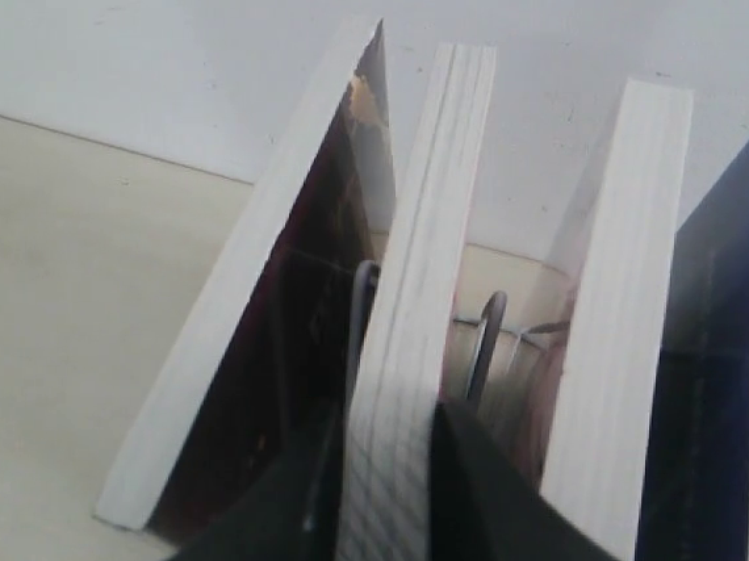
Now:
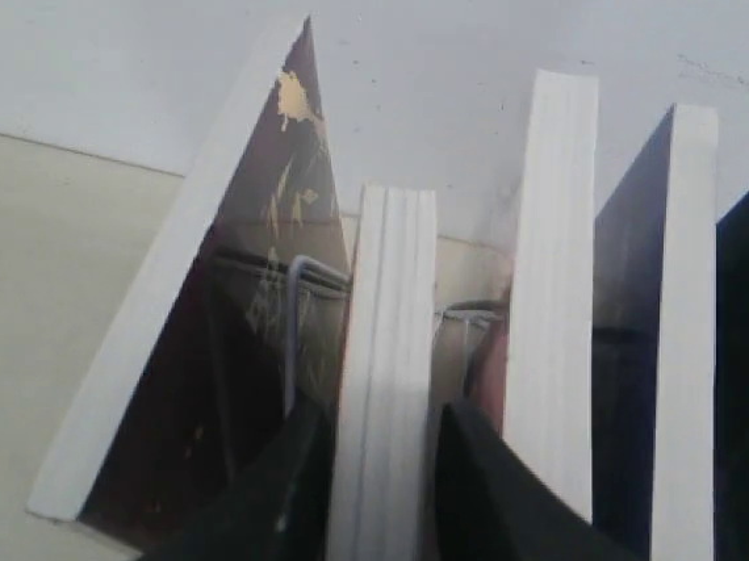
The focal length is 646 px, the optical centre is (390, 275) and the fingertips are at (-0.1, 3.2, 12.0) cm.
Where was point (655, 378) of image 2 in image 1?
out of view
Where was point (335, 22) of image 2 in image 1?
[406, 25]
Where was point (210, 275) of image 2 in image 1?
[279, 281]
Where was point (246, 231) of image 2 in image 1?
[314, 237]
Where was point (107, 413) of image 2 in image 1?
[176, 419]
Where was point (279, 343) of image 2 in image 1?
[339, 354]
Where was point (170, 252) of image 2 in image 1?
[239, 258]
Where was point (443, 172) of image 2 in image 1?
[503, 184]
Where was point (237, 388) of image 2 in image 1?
[296, 399]
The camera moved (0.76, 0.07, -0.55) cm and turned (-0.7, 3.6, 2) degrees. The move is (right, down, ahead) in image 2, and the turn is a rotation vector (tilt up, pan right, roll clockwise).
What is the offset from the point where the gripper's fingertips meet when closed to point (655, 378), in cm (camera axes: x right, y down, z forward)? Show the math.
In image 1: out of view, so can't triangulate
Depth by eye: about 13.4 cm
Right of the camera = (x - centre x) * depth / focal length = (655 - 390) * 13.4 / 646 = 5.5 cm
Down from the camera = (y - centre y) * depth / focal length = (378 - 275) * 13.4 / 646 = 2.1 cm
From the fingertips = (right, down, depth) - fingertips = (5.5, 2.1, 13.4) - (-0.1, 3.2, 12.0) = (5.6, -1.1, 1.4) cm
If I closed now, would that point be between the fingertips? no
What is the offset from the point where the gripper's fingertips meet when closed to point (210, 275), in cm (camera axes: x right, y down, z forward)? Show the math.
In image 1: (279, 281)
Lens distortion: small
With the camera's turn undone = (279, 281) rotated by (0.7, -3.6, -2) degrees = (237, 278)
Disparity in x = 237 - 210 = 27 px
Pixels from centre = 237 - 390 = -153 px
Depth = (focal length * move right - pixels from centre * move ahead) / disparity = (646 * 0.76 - (-153) * (-0.55)) / 27 = (490.96 - 84.15) / 27 = 406.81 / 27 = 15.1 cm
Right of the camera = (x - centre x) * depth / focal length = (210 - 390) * 15.1 / 646 = -4.2 cm
Down from the camera = (y - centre y) * depth / focal length = (275 - 275) * 15.1 / 646 = 0.0 cm
From the fingertips = (right, down, depth) - fingertips = (-4.2, 0.0, 15.1) - (-0.1, 3.2, 12.0) = (-4.1, -3.2, 3.1) cm
If I closed now, would that point be between the fingertips? no
